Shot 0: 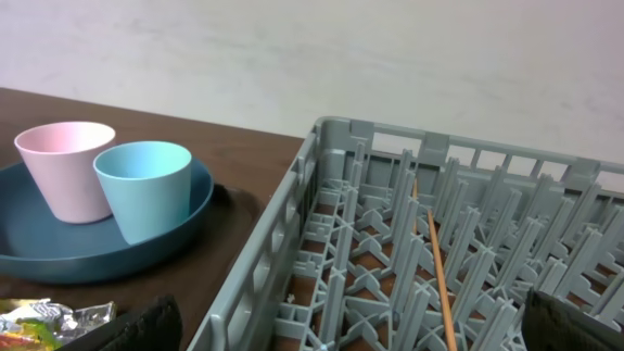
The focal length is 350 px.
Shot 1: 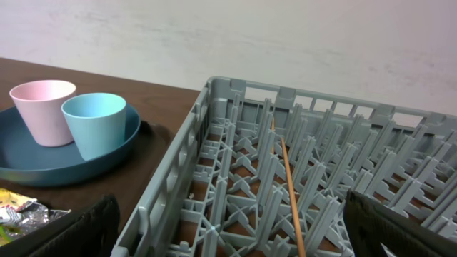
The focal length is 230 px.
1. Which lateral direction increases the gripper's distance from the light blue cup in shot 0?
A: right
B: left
A
